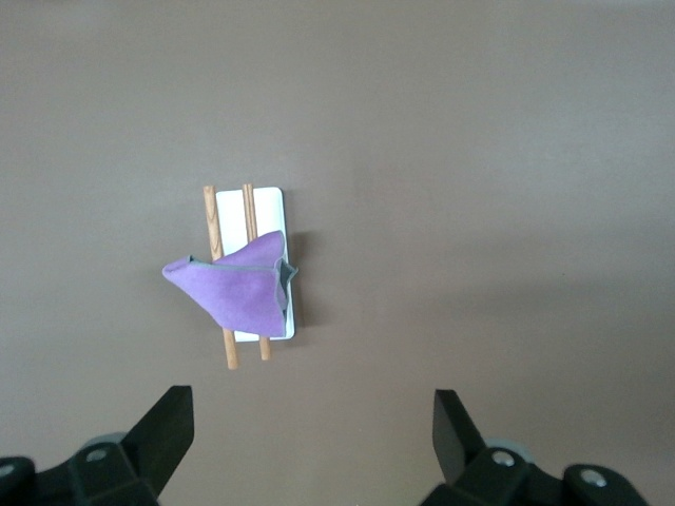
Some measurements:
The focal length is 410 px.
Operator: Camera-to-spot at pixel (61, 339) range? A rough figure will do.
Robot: 0.68 meters
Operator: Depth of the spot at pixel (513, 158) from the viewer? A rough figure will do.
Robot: 0.61 meters
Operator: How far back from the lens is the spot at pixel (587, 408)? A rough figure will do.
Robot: 0.65 meters
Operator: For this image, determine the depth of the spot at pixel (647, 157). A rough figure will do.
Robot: 0.61 meters
